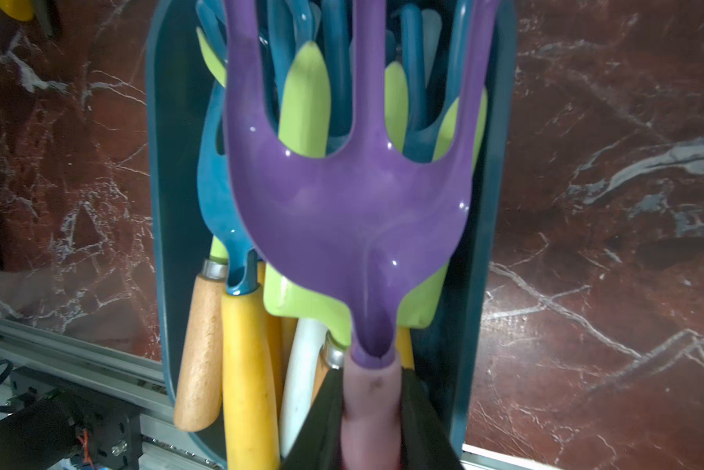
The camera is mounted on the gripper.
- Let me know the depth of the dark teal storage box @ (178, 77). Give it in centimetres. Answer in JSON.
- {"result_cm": 13.7}
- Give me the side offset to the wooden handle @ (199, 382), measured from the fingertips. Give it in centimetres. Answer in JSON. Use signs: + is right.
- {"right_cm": -9.1}
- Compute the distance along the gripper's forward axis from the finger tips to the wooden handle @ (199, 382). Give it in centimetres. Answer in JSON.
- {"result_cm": 2.9}
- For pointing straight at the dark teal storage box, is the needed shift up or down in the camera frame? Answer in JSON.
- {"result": "up"}
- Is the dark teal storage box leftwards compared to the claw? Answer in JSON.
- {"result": true}
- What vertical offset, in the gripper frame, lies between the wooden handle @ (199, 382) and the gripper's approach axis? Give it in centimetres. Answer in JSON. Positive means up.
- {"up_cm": -4.3}
